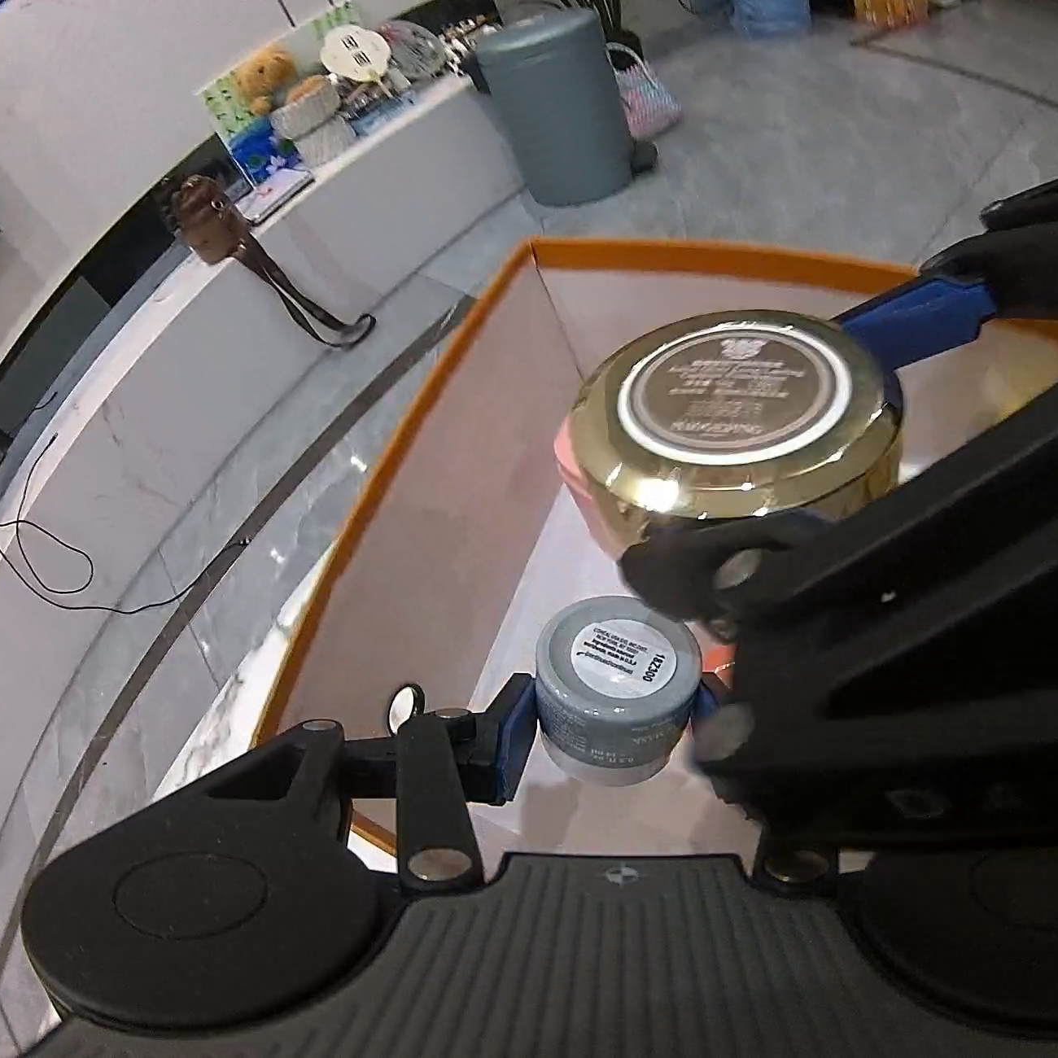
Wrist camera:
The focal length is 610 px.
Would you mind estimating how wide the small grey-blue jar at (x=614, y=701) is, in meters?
0.037 m.
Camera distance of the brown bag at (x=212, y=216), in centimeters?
77.7 cm.
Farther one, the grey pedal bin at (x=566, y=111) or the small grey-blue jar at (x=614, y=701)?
The grey pedal bin.
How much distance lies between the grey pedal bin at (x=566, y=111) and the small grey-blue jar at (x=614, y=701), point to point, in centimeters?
117.8 cm.
